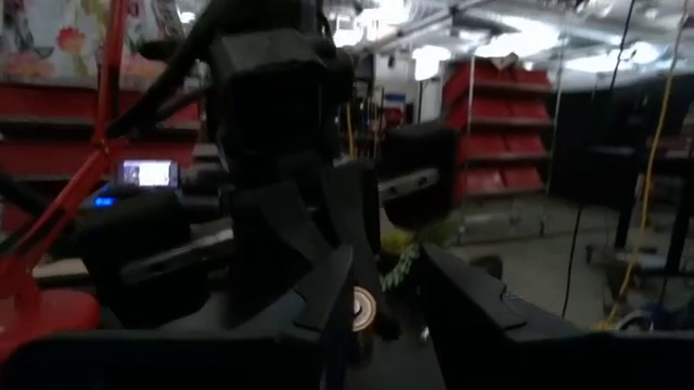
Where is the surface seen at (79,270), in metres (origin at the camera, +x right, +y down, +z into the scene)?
(-0.429, 0.116, 0.556)

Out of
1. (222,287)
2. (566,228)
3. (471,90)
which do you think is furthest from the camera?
(566,228)

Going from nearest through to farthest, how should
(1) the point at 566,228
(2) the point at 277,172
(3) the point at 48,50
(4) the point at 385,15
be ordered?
(2) the point at 277,172, (3) the point at 48,50, (1) the point at 566,228, (4) the point at 385,15

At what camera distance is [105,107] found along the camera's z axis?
506 millimetres

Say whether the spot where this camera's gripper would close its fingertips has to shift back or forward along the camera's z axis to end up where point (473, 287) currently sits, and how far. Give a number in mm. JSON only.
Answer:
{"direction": "back", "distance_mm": 35}

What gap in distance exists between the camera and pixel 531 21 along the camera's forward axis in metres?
4.76

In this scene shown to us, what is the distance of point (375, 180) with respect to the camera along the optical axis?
0.18m

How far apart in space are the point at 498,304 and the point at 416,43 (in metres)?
5.67

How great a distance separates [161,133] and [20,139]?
2.346 ft

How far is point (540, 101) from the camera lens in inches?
139.95

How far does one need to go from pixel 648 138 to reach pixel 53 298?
10.156ft

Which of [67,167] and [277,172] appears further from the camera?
[67,167]

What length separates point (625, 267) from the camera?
2.53 m

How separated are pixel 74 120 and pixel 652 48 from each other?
5.88 metres

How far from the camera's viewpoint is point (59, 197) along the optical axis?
457mm

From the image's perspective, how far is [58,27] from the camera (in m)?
1.86

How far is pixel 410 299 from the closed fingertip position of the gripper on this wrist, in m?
0.47

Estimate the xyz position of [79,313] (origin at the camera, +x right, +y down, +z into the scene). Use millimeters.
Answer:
(-327, 141, 424)

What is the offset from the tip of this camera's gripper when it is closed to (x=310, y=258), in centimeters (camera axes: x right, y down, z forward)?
(-2.6, 0.5, 2.7)

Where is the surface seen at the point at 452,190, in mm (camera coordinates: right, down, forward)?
(60, -4, 208)

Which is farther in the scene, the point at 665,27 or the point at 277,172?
the point at 665,27

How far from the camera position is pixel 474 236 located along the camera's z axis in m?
3.35

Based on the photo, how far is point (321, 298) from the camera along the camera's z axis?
0.228 feet

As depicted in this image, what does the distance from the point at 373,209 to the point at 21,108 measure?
8.357 feet

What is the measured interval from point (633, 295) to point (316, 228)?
2.90 metres

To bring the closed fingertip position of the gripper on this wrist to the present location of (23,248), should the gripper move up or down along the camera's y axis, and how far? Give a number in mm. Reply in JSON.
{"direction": "down", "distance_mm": 43}

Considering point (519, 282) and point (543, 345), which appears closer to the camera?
point (543, 345)
